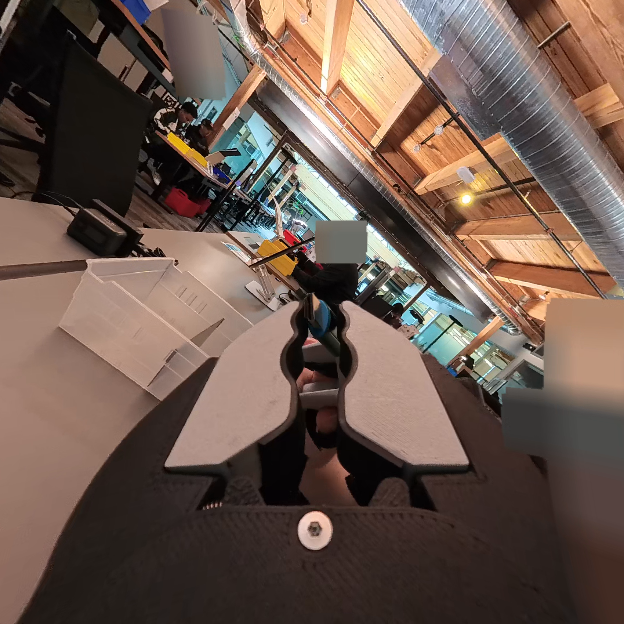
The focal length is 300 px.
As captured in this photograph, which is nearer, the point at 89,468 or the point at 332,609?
the point at 332,609

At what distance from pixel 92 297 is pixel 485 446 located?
43.8 cm

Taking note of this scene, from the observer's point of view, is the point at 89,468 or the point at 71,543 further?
the point at 89,468

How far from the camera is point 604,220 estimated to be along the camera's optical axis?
87.60 inches

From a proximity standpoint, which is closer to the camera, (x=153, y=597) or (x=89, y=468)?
(x=153, y=597)

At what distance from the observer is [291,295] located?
5.911ft

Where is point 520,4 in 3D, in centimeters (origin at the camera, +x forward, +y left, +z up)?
(239.2, -166.5, 242.8)

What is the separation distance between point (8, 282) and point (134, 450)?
482mm

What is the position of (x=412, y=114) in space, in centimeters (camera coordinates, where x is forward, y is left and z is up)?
(460.1, -156.0, 299.7)

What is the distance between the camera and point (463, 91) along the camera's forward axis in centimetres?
228.0

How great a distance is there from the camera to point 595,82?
2403 millimetres

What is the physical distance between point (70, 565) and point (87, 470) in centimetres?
30.5

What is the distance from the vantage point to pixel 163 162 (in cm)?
420.9

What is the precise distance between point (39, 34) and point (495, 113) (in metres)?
3.04

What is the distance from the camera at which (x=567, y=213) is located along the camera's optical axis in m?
2.43

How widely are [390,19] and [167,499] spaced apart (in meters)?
4.90

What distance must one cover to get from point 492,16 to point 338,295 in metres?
1.96

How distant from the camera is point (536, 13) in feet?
7.73

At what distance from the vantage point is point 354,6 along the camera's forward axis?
3843mm

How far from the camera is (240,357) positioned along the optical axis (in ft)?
0.31

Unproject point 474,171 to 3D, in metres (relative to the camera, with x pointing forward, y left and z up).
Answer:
(3.895, -2.157, 1.829)
